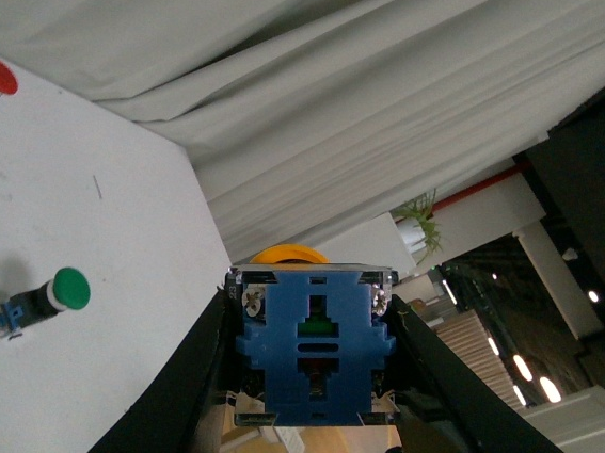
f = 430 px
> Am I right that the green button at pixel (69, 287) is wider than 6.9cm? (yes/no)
no
